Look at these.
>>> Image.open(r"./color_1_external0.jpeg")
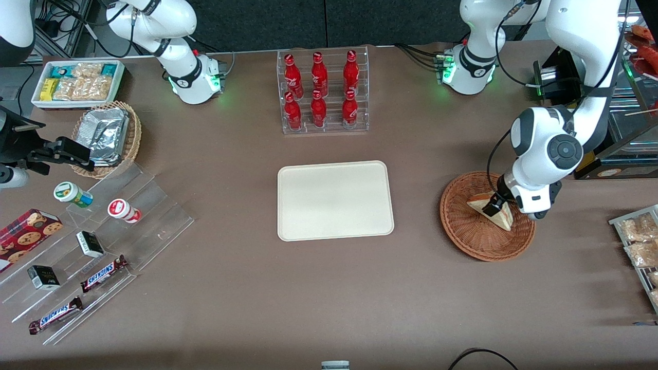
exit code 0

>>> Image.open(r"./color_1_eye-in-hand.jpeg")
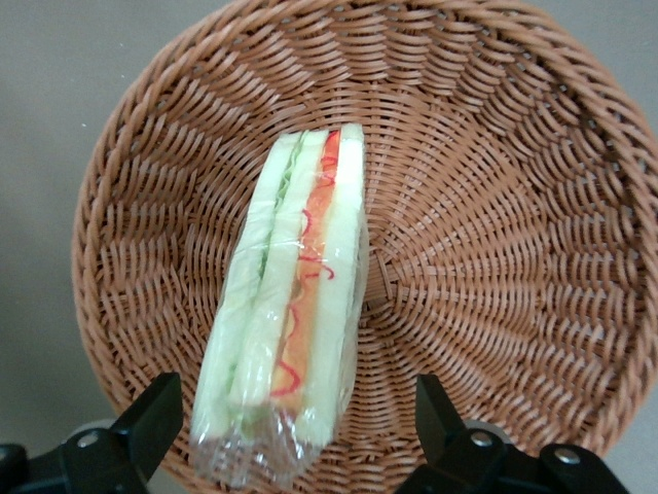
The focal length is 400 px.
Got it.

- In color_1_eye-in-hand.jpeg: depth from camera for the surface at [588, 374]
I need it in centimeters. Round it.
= 20
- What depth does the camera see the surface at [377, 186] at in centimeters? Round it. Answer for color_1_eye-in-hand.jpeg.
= 23
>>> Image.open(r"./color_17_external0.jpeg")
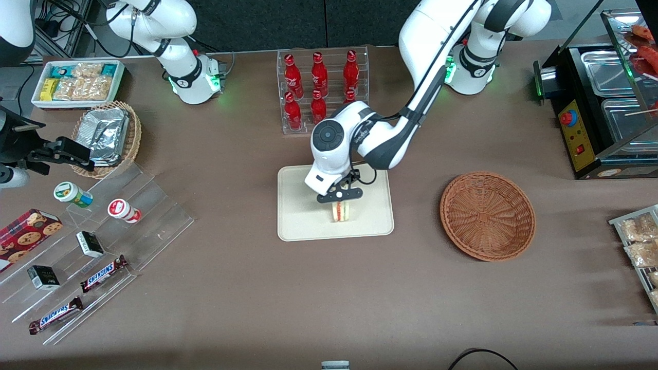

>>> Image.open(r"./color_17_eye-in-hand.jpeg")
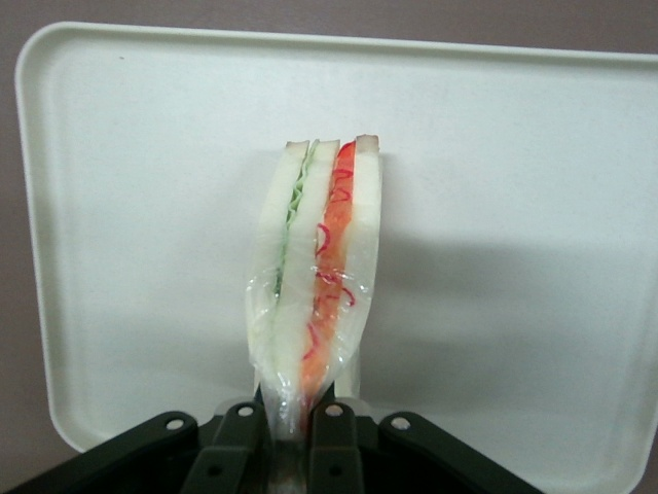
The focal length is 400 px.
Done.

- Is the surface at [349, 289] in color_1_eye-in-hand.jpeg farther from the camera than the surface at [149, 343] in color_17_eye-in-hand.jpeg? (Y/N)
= N
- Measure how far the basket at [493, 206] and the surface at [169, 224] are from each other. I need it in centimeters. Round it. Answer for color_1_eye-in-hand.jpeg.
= 19
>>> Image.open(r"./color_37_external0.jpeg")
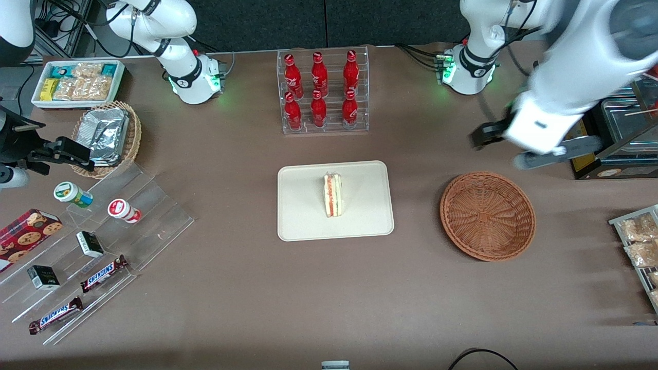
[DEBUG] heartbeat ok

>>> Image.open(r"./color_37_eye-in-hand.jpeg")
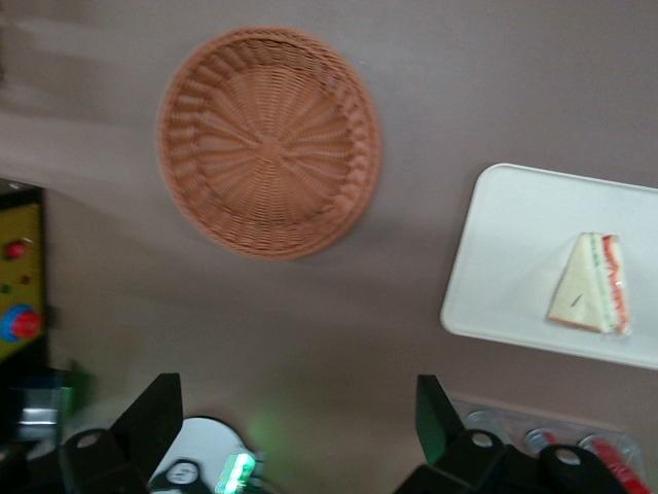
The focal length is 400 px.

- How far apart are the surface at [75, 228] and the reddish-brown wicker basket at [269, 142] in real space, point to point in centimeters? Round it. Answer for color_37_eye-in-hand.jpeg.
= 35
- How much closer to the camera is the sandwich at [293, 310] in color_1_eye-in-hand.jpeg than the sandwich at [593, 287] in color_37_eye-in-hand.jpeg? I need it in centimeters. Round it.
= 44
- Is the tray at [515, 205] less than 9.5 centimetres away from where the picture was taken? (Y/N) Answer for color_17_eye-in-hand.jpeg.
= N
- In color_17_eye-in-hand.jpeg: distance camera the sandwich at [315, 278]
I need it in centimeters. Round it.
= 14
